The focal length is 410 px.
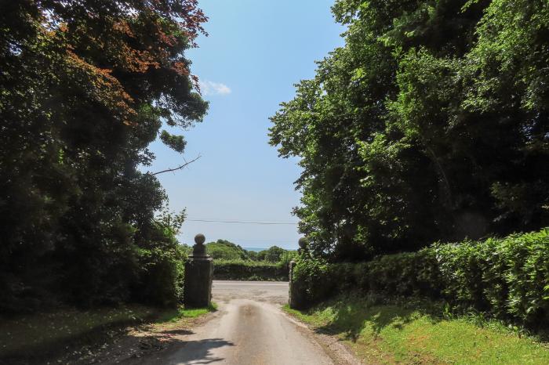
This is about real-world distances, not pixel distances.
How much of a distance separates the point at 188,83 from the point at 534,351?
15.9m

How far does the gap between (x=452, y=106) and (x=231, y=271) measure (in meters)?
26.7

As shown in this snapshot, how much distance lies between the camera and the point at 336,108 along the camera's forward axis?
15.2 m

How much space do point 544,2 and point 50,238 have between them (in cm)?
1051

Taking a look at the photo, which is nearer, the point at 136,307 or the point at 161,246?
the point at 136,307

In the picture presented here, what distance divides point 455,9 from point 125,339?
490 inches

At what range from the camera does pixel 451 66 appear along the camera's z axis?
9.62 m

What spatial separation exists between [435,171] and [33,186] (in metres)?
10.6

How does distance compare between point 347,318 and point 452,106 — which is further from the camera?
point 347,318

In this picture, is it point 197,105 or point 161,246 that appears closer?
point 161,246

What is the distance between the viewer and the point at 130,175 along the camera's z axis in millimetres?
17188

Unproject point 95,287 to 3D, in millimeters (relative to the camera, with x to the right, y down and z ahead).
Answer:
(-5050, 2950, 11445)

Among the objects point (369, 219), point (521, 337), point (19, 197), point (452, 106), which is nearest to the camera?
point (521, 337)

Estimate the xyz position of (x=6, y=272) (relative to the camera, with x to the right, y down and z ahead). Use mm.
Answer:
(-5286, 1788, 8016)

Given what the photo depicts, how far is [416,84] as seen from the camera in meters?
10.1

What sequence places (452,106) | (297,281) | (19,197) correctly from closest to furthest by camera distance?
(19,197) < (452,106) < (297,281)

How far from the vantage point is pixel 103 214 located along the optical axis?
39.5ft

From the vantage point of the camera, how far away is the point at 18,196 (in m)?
7.61

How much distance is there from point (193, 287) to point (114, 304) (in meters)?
4.53

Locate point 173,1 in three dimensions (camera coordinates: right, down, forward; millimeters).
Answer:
(-1872, -3357, 7543)

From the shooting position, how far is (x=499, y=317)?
6.74 metres

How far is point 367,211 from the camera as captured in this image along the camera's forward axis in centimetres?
1430

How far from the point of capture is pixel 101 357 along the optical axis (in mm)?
7477
